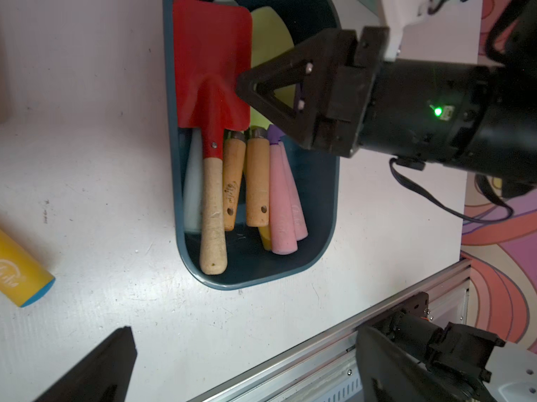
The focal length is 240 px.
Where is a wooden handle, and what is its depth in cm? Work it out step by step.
Position in the image: (212, 249)
Edge pixels: (213, 157), (213, 274)
Span in pixels = 274 − 157 = 117 px
True span ≈ 8.9 cm
Depth = focal length × true span ÷ span in pixels = 240 × 8.9 ÷ 117 = 18.3 cm
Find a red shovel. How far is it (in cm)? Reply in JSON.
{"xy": [212, 28], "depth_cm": 18.8}
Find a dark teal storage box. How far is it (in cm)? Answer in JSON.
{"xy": [254, 265], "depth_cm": 22.6}
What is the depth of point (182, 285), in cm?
24.6
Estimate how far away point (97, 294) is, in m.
0.210
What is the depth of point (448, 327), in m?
0.374
